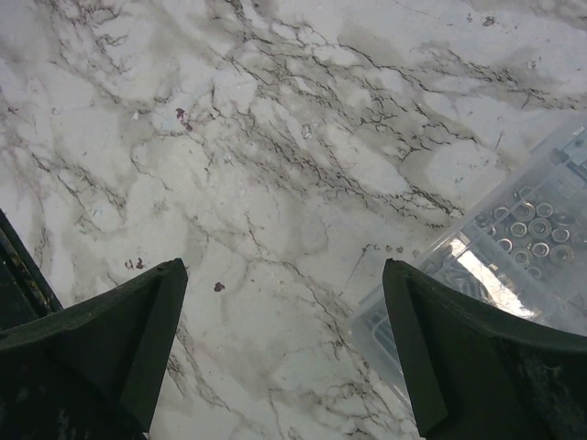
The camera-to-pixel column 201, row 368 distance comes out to 29.4 cm.
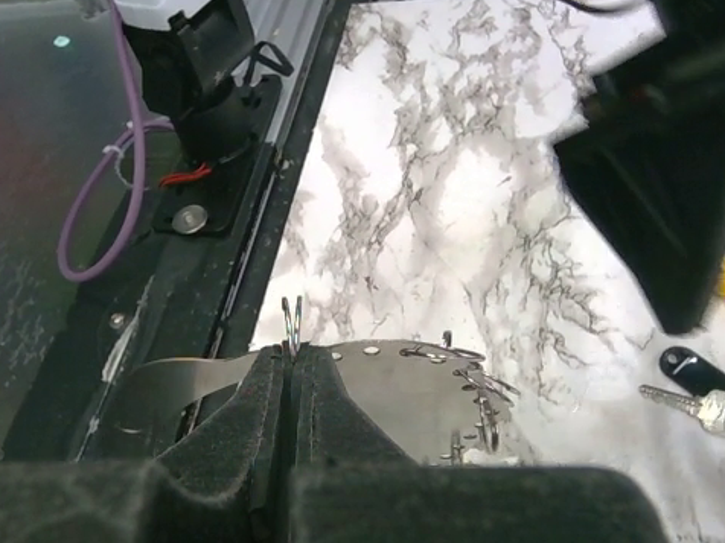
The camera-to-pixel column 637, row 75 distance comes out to 20.3 cm.
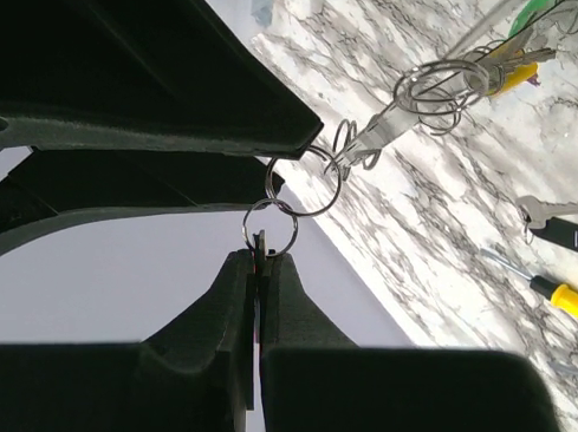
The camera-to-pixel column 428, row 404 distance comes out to 3.1 cm.
